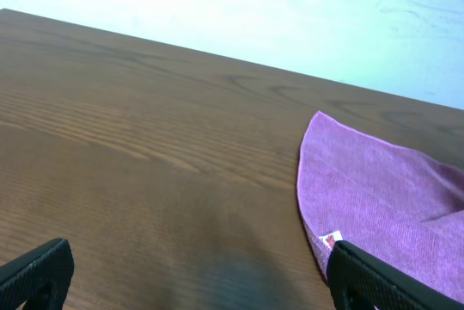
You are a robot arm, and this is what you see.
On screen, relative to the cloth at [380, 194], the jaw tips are lower.
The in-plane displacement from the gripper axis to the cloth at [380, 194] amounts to 22.6 centimetres right and 12.2 centimetres down.
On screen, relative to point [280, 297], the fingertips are higher.
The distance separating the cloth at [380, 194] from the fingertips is 33.7 centimetres.
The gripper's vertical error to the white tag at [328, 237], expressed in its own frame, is 12.5 centimetres down.
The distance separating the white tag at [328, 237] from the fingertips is 23.3 centimetres.
